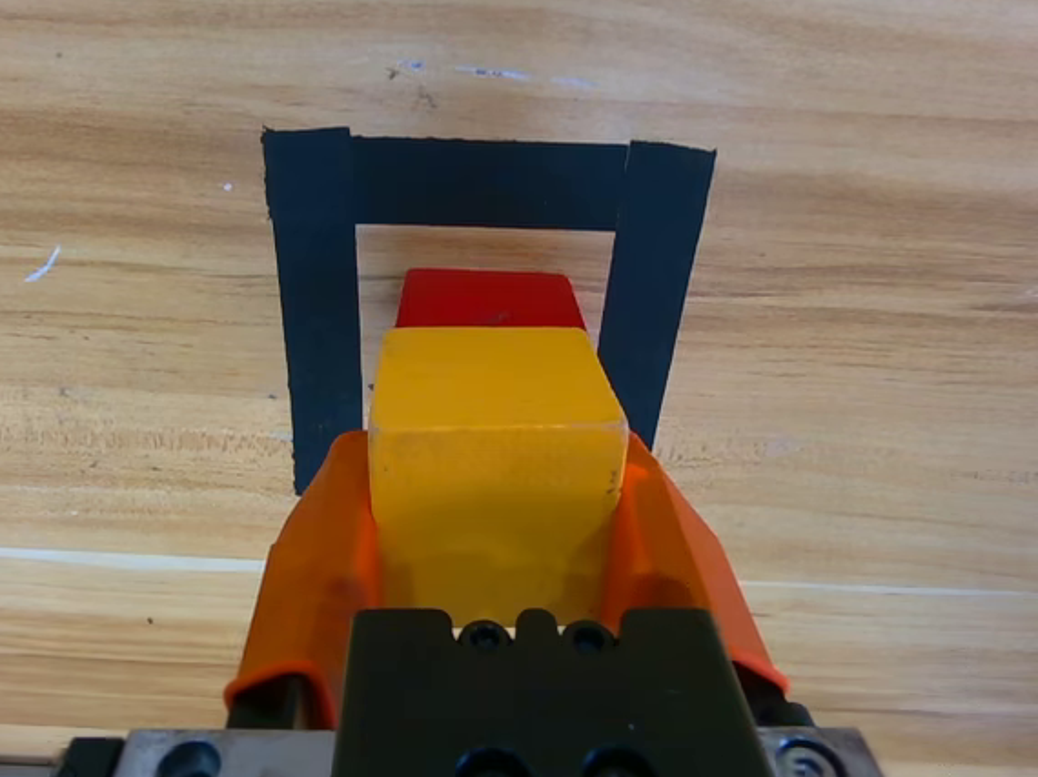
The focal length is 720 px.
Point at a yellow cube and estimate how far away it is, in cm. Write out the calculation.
Pixel: (498, 424)
Edges: (370, 475), (621, 475)
Span in pixels = 621 − 370 = 251 px
True span ≈ 3.9 cm
Depth = focal length × true span ÷ span in pixels = 720 × 3.9 ÷ 251 = 11.2 cm
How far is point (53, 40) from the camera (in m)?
0.151
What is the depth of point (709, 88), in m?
0.153
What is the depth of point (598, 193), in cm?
16.5
